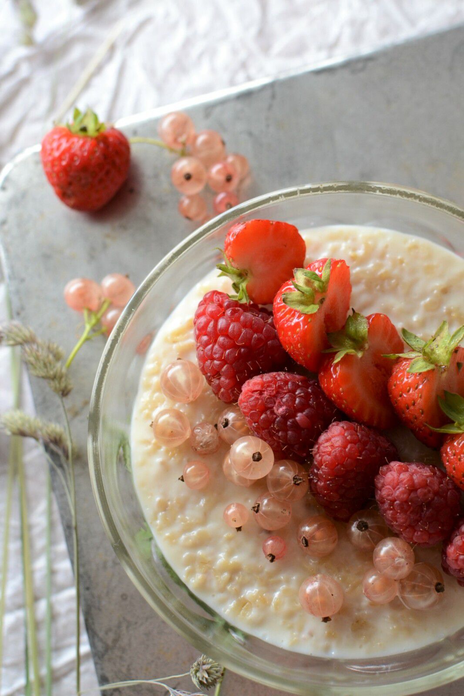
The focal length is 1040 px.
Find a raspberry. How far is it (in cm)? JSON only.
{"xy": [234, 343], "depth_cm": 23.7}
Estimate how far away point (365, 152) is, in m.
0.30
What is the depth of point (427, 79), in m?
0.30
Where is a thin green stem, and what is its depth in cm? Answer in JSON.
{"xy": [88, 330], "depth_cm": 29.0}
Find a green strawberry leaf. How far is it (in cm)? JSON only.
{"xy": [235, 279], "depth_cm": 24.6}
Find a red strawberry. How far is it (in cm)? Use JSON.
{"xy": [313, 309], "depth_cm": 22.7}
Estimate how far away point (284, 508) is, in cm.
23.7
